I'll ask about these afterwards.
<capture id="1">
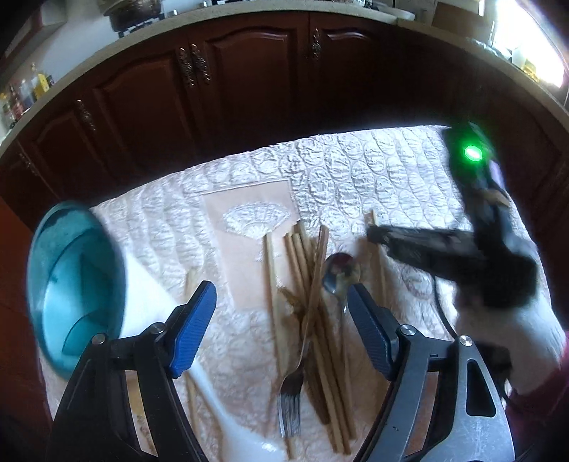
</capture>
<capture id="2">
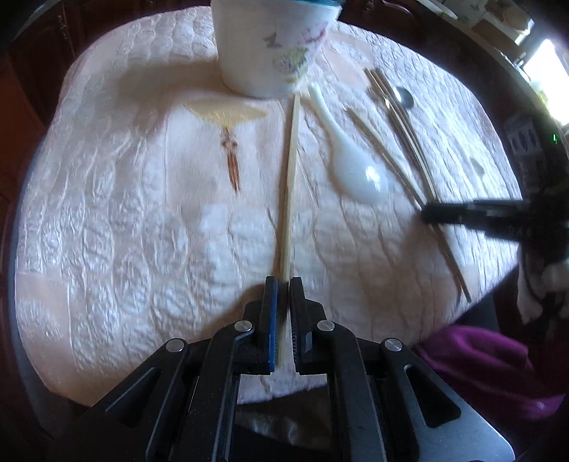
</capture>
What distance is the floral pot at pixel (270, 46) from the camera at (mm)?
137 mm
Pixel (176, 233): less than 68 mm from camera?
No
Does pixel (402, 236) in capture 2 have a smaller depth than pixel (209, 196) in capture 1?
Yes
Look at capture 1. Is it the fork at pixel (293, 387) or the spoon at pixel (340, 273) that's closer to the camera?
The fork
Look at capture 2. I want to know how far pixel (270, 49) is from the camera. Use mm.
140 mm
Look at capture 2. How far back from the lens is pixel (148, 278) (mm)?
124 mm
